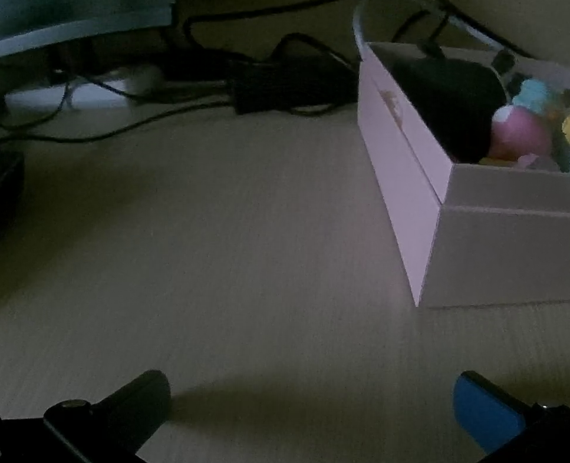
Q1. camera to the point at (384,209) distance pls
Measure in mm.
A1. 235 mm

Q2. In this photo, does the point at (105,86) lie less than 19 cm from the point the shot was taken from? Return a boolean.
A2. false

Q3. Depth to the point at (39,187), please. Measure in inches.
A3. 10.9 in

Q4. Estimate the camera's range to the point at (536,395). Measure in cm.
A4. 13.8 cm

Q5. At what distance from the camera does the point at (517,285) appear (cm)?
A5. 16.7 cm

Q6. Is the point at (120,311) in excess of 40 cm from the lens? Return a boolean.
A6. false

